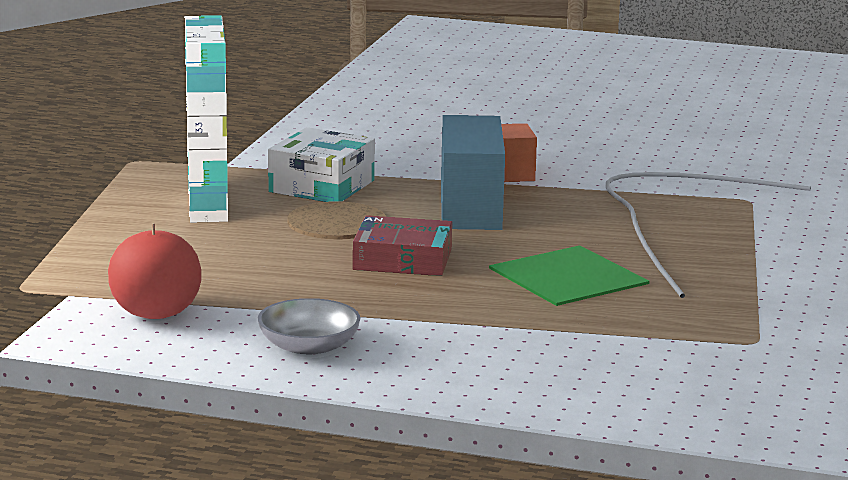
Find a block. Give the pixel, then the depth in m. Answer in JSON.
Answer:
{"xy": [472, 172], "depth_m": 1.919}

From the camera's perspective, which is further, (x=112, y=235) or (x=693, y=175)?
(x=693, y=175)

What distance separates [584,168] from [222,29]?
43.0 centimetres

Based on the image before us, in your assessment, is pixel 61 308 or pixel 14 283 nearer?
pixel 61 308

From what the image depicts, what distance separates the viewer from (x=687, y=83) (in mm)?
2435

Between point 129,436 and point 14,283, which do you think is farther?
point 14,283

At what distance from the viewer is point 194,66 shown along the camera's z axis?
1.886 metres

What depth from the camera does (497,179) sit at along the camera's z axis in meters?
1.922

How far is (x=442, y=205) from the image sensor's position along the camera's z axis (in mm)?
1939

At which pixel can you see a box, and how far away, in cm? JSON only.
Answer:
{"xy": [321, 165], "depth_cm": 199.2}

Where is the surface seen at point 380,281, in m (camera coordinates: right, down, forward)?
(-0.039, 0.037, 1.808)

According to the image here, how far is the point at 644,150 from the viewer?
2.184 meters

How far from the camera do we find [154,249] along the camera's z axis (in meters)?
1.683

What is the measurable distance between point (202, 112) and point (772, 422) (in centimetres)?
64.8

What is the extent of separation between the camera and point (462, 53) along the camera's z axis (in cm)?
254.2

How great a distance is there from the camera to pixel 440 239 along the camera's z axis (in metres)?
1.830

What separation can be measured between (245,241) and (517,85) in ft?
2.018

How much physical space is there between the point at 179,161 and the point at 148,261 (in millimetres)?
2812

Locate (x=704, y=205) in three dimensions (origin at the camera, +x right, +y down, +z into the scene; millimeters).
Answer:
(282, -35, 2019)
